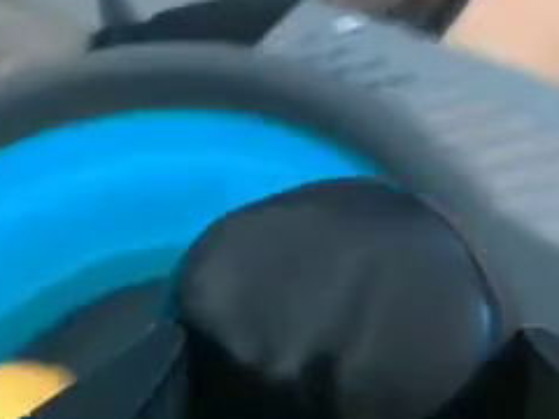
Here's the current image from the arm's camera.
Q: how much farther is the surface at (145, 143) compared to the surface at (345, 219)
(Unit: centimetres) Roughly is fine. Spell it out.
A: nine centimetres
Q: What's the z-distance of the black ball at (343, 354) from the camera in centimetres? Roughly is fine. Spell it out.
A: ten centimetres
Q: From the camera's viewpoint, is the surface at (85, 122) closer in than the surface at (457, 357)? Yes or no?
A: no
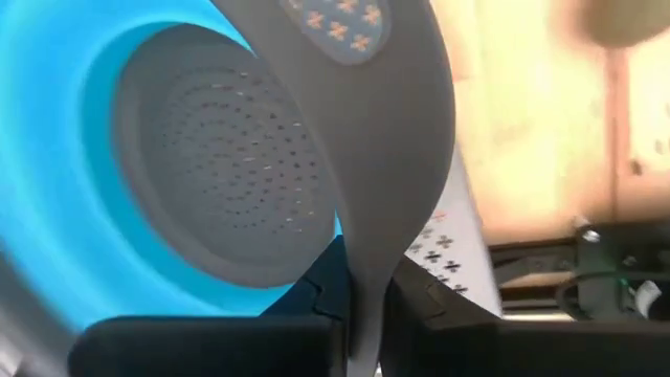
Q: how much farther is the surface at (600, 293) compared to the blue bowl at (62, 199)
(Unit: centimetres) Roughly is fine. Spell it out.
A: fifteen centimetres
Q: What's the z-distance of the surface at (87, 273) from the camera in centimetres? Roughly is fine. Spell it out.
A: sixteen centimetres
Q: From the camera's viewpoint, is the surface at (371, 264) closer in than the surface at (654, 142)? Yes or no?
A: yes
